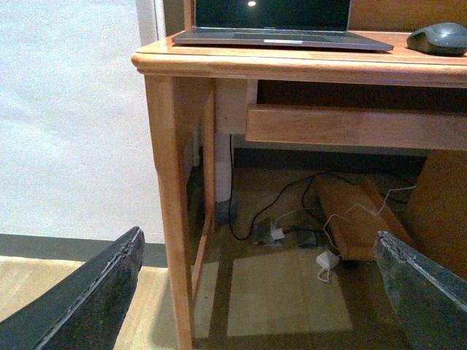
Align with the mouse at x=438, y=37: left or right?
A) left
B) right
B
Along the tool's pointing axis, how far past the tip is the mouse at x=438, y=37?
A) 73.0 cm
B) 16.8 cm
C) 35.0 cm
C
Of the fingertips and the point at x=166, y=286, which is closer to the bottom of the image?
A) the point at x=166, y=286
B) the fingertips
A
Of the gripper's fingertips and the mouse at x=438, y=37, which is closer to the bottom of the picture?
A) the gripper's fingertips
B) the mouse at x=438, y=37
A
